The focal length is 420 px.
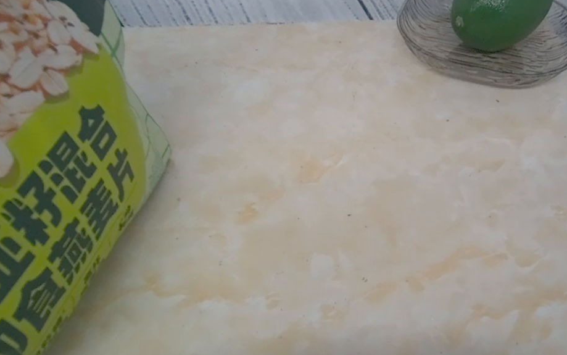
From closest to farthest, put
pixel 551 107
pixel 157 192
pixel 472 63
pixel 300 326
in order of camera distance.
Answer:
1. pixel 300 326
2. pixel 157 192
3. pixel 551 107
4. pixel 472 63

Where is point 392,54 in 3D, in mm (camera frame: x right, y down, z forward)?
(87, -88, 323)

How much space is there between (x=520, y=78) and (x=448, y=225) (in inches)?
5.72

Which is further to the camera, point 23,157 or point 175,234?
point 175,234

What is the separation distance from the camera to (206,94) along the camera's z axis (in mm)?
307

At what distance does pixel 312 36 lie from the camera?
1.149 feet

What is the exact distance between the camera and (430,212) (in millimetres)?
220

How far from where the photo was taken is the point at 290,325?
0.186 m

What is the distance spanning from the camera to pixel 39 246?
0.548ft

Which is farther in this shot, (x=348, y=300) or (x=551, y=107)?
(x=551, y=107)

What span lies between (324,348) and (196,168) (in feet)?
0.426

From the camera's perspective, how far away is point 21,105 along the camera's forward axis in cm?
16.6

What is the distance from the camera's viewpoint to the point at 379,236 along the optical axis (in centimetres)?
21.3

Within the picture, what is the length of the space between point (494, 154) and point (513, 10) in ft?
0.348

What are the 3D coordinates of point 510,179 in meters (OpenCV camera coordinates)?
(0.136, 0.001, 0.229)

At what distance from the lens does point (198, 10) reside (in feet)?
1.293

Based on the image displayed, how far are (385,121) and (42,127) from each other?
7.29 inches

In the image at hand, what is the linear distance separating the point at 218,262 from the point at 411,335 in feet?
0.328

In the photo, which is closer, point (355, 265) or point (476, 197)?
point (355, 265)

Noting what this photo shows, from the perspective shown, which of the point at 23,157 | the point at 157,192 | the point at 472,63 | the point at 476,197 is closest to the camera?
the point at 23,157

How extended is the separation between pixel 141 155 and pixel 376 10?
266mm

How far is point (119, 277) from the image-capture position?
214 millimetres

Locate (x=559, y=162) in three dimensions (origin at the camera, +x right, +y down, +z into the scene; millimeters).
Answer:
(171, -9, 235)
